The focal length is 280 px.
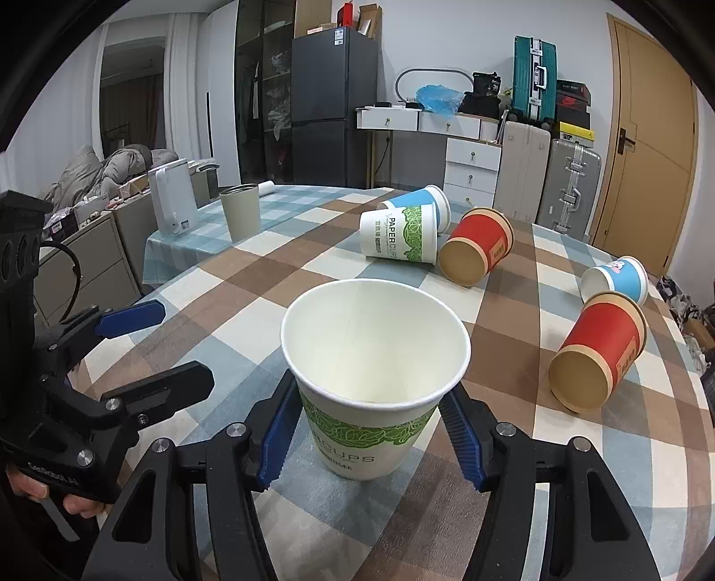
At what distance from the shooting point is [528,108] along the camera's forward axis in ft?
3.657

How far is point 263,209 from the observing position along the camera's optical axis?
2.585 ft

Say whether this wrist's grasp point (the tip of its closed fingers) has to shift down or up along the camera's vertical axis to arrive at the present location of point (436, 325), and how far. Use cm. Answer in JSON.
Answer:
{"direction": "up", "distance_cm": 3.0}

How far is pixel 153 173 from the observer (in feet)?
1.738

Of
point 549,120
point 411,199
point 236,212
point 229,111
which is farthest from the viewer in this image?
point 229,111

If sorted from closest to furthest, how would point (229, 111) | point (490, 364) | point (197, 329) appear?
1. point (490, 364)
2. point (197, 329)
3. point (229, 111)

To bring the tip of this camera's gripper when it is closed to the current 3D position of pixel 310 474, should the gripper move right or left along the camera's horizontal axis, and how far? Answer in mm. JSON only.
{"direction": "left", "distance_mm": 34}

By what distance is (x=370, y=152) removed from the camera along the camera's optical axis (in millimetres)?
1975

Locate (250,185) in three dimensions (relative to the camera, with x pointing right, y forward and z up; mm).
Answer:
(-270, 535, 281)

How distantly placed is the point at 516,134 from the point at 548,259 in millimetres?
1436

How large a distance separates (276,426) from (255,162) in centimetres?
290.4

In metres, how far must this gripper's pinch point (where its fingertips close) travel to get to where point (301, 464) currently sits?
0.064

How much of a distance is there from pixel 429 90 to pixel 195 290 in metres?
1.878

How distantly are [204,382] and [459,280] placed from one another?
0.249 m

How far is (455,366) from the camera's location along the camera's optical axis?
0.093m

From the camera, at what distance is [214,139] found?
2203mm

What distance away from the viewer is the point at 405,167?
2.077 m

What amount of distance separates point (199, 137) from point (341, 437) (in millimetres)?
3501

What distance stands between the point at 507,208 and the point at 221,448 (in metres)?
1.857

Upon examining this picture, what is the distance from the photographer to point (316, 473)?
129mm

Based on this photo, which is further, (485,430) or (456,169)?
(456,169)

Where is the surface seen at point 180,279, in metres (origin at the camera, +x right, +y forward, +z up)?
(-0.247, 0.296, 0.039)

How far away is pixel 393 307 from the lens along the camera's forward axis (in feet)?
0.398

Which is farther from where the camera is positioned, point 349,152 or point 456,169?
point 349,152

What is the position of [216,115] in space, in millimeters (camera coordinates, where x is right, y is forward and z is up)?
(-1607, 2010, 2030)

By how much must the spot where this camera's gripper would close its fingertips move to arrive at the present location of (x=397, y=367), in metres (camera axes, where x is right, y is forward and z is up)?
(0.012, 0.000, 0.009)
